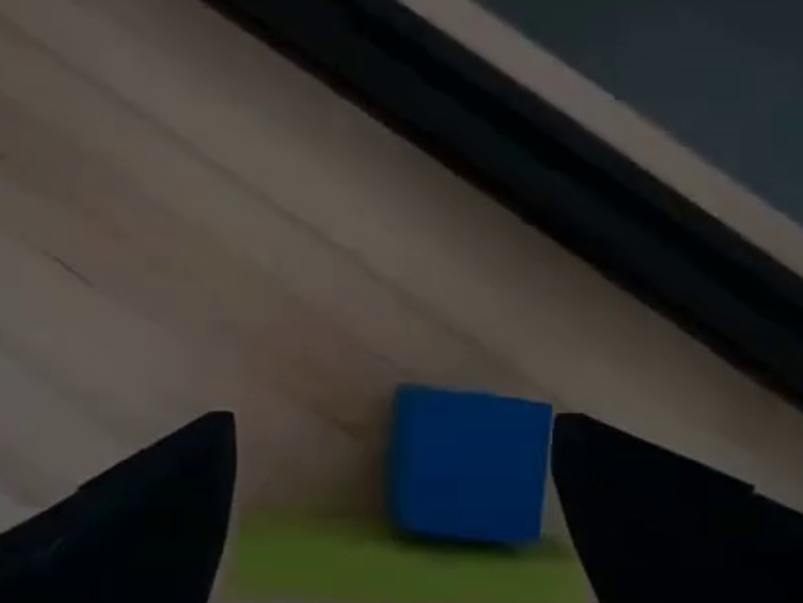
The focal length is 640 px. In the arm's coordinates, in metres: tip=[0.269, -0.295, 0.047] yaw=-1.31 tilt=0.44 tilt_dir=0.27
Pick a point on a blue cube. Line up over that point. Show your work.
Blue cube: pixel (471, 464)
Going straight down, the gripper lands at: (390, 427)
Error right in the picture ~ 0.016 m
Error up in the picture ~ -0.007 m
Picture right, in the arm's axes = (cos(yaw), sin(yaw)) = (cos(-1.31), sin(-1.31)) = (0.258, -0.966)
Picture up, in the arm's axes = (-sin(yaw), cos(yaw)) = (0.966, 0.258)
Move = error right * picture right + error up * picture up = 0.016 * (0.258, -0.966) + (-0.007) * (0.966, 0.258) = (-0.003, -0.017) m
New position = tip + move = (0.269, -0.295) + (-0.003, -0.017) = (0.266, -0.312) m
Length of the move = sqrt((-0.003)**2 + (-0.017)**2) = 0.017 m
Lined up before moving (within 0.02 m)? 0.017 < 0.02, so yes
